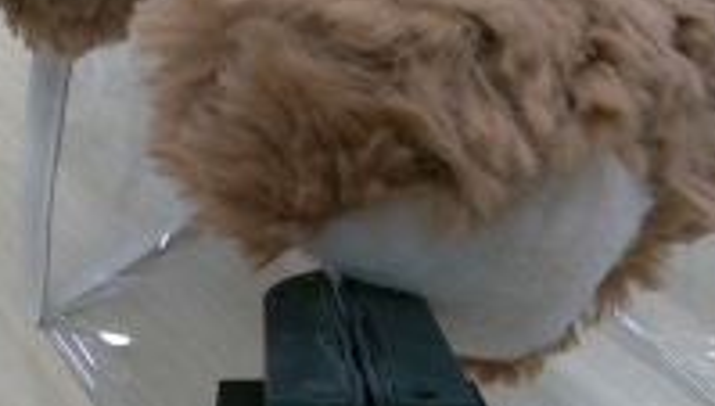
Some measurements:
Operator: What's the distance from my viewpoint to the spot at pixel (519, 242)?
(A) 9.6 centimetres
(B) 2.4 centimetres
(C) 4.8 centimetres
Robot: A
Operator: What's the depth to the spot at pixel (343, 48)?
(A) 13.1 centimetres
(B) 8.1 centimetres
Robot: B
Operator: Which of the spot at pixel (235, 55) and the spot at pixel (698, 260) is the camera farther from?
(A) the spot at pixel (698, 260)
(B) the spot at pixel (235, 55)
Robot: A
